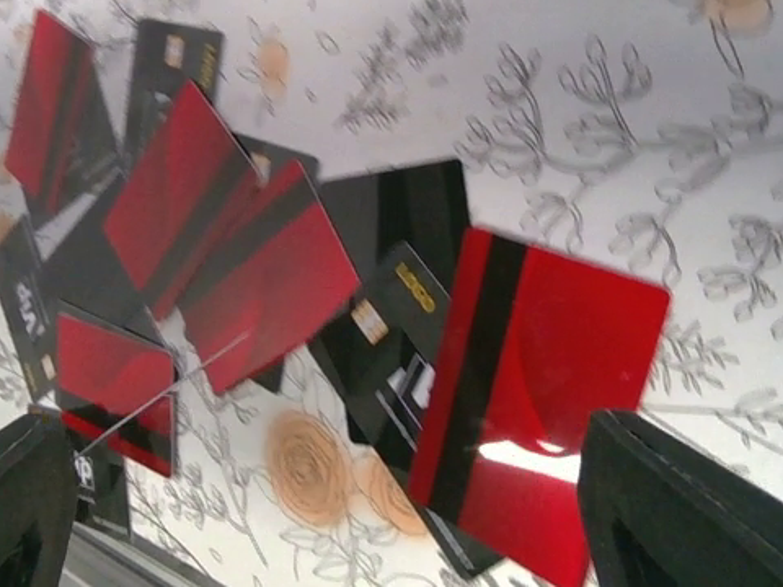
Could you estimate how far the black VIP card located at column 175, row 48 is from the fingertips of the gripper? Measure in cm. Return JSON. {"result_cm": 20.7}
